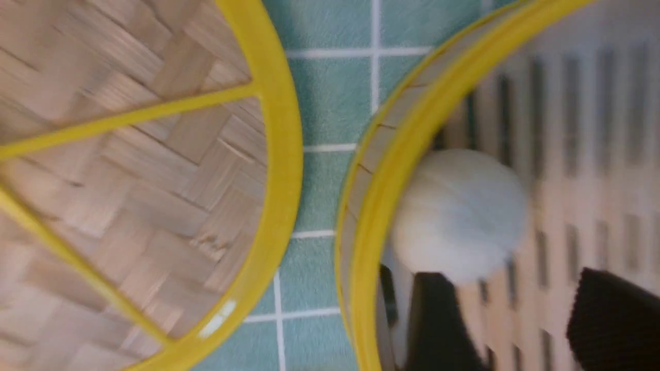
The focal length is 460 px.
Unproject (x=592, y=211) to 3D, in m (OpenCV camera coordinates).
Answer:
(0.106, 0.008, 0.192)

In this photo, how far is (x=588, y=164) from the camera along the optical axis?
18.6 centimetres

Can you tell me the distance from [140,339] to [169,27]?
12.5cm

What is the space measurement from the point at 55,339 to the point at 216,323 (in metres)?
0.063

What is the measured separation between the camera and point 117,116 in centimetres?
16.5

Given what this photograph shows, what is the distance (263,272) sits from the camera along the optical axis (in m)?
0.198

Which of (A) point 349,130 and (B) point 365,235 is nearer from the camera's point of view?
(B) point 365,235

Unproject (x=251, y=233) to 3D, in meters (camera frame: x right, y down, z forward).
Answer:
(-0.034, 0.017, 0.192)

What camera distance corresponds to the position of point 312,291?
0.222m

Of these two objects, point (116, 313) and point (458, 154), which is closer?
point (458, 154)

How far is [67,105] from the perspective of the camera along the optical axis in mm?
161

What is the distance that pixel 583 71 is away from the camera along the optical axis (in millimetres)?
175

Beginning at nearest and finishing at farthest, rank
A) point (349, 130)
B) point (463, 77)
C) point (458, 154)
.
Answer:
1. point (463, 77)
2. point (458, 154)
3. point (349, 130)

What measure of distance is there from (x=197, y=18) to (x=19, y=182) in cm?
8.5

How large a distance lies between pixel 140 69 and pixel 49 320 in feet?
0.349

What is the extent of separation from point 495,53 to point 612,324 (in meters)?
0.076

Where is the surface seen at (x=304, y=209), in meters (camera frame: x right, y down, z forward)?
(-0.013, 0.009, 0.213)

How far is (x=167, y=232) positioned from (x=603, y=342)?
0.149 m

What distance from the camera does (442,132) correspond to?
175 millimetres

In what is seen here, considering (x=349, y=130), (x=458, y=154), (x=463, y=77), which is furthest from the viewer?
(x=349, y=130)

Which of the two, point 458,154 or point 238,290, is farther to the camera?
point 238,290

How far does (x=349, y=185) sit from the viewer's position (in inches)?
7.86

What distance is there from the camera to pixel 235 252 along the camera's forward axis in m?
0.193
